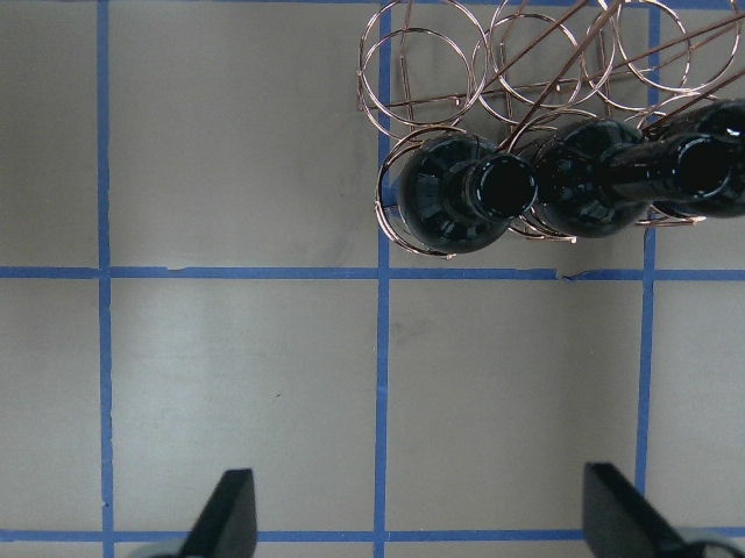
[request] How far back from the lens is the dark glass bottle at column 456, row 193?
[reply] 27.3 cm
